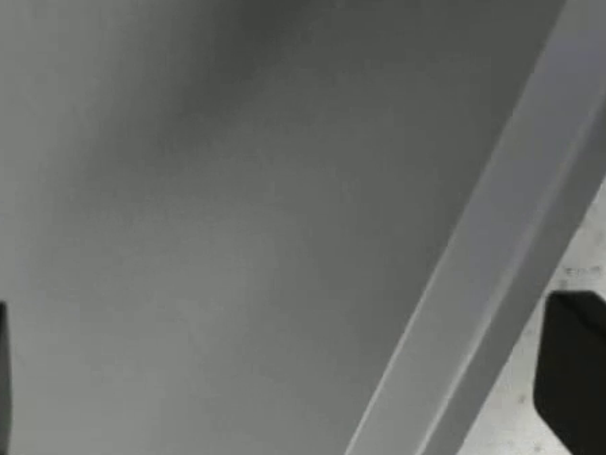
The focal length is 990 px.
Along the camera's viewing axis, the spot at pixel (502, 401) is 12 in out.
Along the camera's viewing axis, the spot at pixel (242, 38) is 9 in out.
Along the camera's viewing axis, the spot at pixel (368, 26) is 9 in out.
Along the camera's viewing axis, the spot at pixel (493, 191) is 10 in out.
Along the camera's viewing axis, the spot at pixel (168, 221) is 9 in out.
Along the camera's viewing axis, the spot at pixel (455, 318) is 11 in out.
